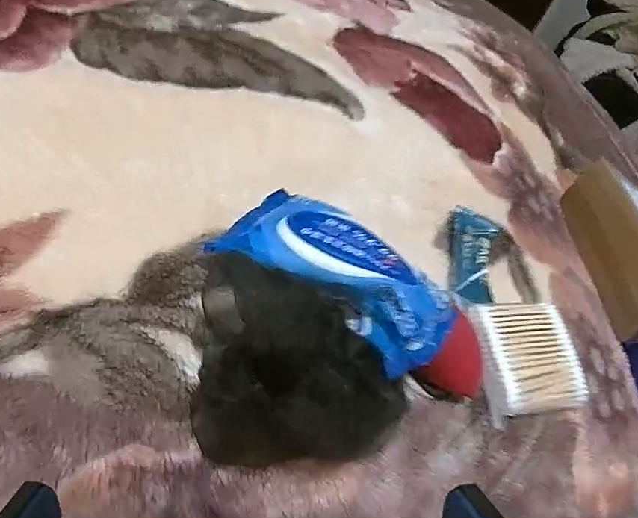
**Checking: how far is the spot at [383, 413] from my camera right now? Answer in inches. Write numbers in words.**
Seven inches

**How far off is the spot at [329, 104] from whoever took this picture? Answer in inches. Write numbers in words.**
Fourteen inches

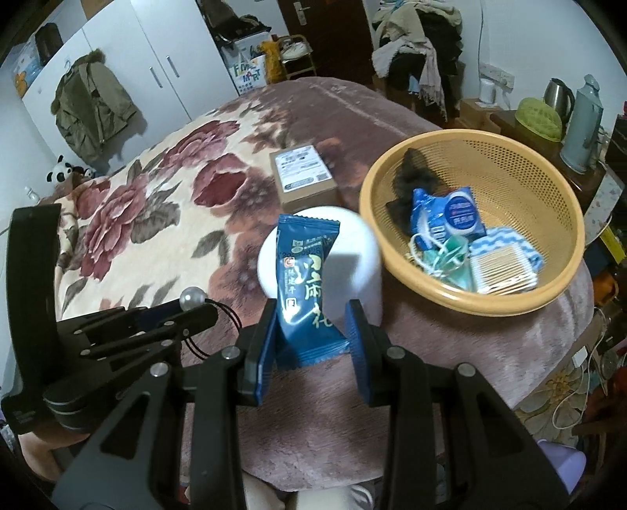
**Checking: how far is the spot at [515, 291] from my camera right now? Answer in inches. Write numbers in words.**
Seven inches

**How far off is the spot at [334, 225] from whoever took this picture? Answer in inches. Write numbers in words.**
Five inches

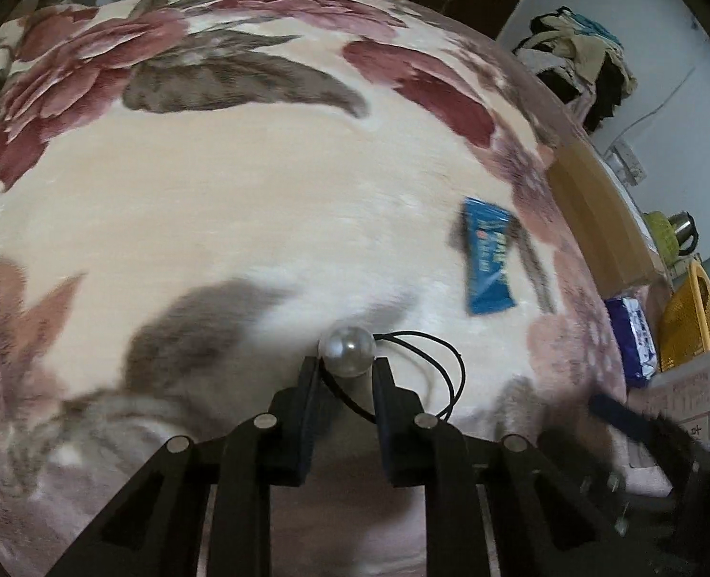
**Checking: how far is the spot at [385, 110] from my camera right now? Answer in inches. Write numbers in words.**
Eight inches

**How far off is the spot at [119, 439] from whoever took this picture? Answer in inches. Write numbers in words.**
Three inches

